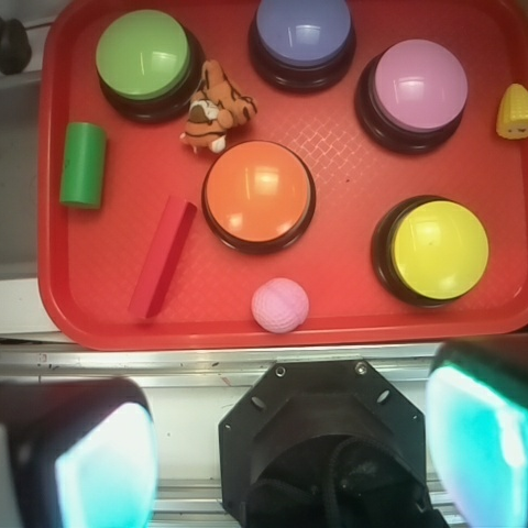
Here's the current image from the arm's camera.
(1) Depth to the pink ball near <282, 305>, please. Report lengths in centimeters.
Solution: 26 cm
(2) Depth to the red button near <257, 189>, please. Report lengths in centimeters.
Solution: 26 cm
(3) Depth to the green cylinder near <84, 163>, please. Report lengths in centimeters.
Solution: 27 cm
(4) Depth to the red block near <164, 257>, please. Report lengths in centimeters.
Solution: 27 cm
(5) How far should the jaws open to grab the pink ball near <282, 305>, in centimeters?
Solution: 4 cm
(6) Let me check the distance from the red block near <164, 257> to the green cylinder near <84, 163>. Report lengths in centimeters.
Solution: 10 cm
